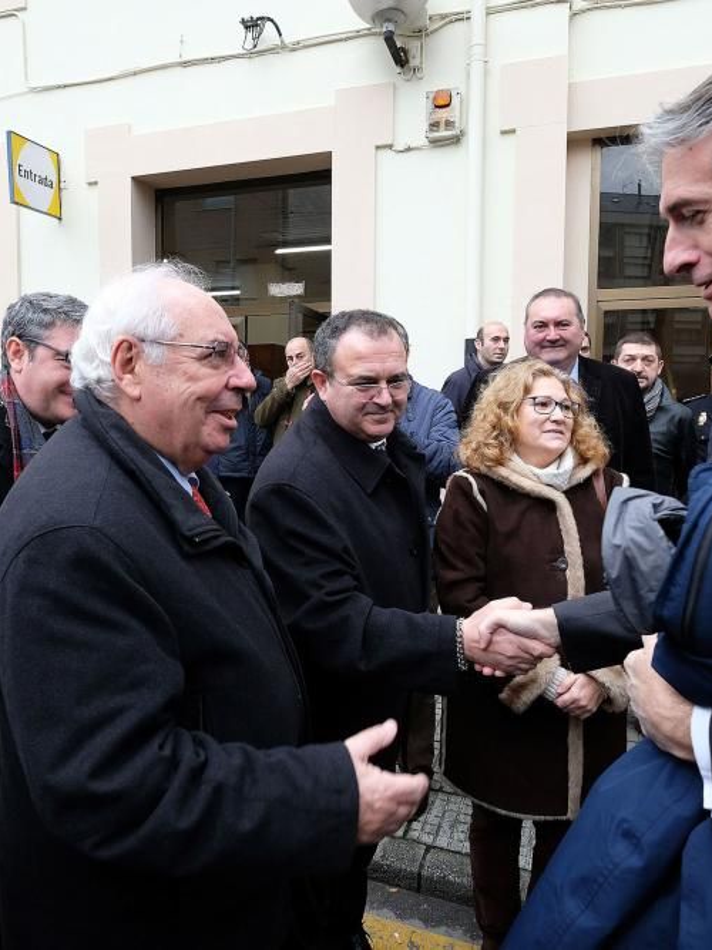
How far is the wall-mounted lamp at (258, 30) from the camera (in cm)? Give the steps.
Edges: (242, 39), (285, 39)
Real span ≈ 33.7 cm
Span in pixels = 285 - 242 = 43 px
Focal length ≈ 790 px
Depth = focal length * real span / span in pixels = 790 * 33.7 / 43 = 619.1 cm
